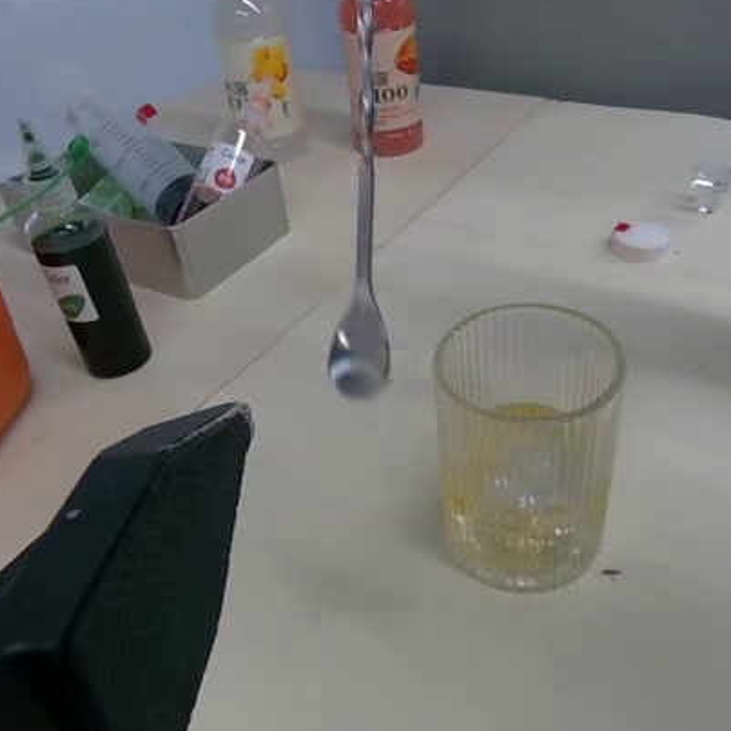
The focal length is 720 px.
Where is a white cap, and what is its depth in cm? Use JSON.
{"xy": [637, 242], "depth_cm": 48.2}
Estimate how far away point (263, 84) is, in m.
0.607
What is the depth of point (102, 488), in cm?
7.0
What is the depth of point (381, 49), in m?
0.614
